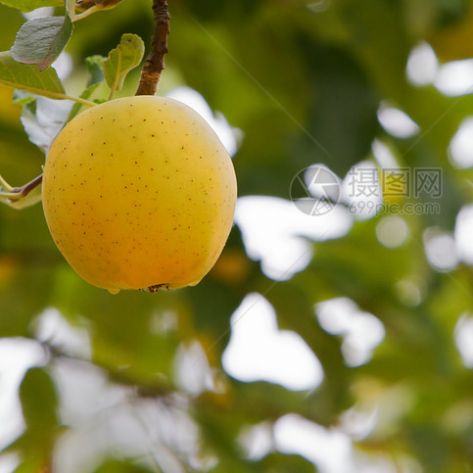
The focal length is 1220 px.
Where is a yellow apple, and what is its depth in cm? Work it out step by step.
Location: (140, 194)
Opposite edges: (97, 106), (183, 286)
Apparent span = sqrt((183 - 97)**2 + (286 - 106)**2) = 199 px
Physical span ~ 7.8 cm
Distance = focal length * physical span / apparent span = 1220 * 7.8 / 199 = 47.8 cm
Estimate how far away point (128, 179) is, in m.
0.470
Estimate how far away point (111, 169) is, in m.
0.470
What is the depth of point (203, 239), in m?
0.482
